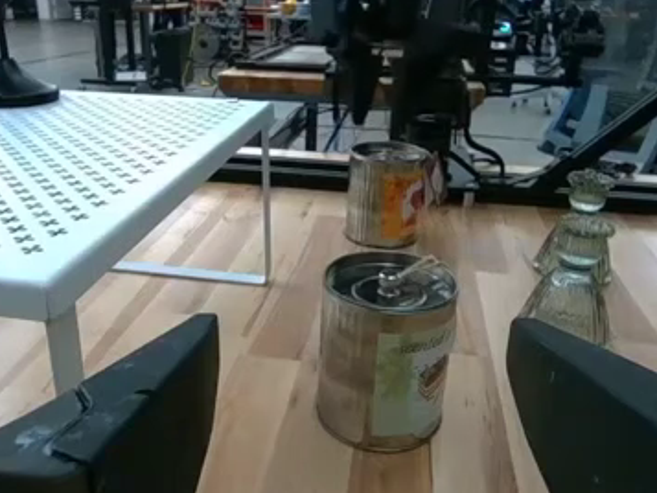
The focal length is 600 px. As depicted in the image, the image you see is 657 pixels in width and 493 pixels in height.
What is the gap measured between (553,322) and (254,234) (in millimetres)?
303

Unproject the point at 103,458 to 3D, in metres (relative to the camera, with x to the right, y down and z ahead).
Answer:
(-0.023, 0.022, 0.061)

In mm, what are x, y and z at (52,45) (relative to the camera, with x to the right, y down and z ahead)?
(-1727, -1259, 3676)

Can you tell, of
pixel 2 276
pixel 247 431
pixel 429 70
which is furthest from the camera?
pixel 429 70

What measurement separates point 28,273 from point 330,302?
0.531ft

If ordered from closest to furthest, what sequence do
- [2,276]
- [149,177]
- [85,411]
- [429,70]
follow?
1. [85,411]
2. [2,276]
3. [149,177]
4. [429,70]

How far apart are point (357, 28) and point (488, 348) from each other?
29.3 centimetres

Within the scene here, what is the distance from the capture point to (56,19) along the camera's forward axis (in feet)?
13.020

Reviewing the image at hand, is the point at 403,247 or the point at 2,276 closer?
the point at 2,276

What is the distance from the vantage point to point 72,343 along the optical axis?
7.69 inches

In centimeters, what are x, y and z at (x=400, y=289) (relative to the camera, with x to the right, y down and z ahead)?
(3.8, 2.3, 32.0)

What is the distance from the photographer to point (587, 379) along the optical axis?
82 millimetres

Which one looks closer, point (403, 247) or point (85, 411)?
point (85, 411)

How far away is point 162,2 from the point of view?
3.583m

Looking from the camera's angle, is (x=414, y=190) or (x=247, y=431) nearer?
(x=247, y=431)

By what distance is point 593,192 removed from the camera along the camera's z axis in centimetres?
42.0

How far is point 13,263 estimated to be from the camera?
0.648 feet

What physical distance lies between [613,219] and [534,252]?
16.7 cm

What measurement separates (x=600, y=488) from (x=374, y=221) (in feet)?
1.707

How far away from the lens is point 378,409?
320mm

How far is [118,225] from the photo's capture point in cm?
22.8

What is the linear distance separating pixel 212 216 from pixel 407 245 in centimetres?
21.5

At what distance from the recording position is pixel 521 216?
2.290 ft
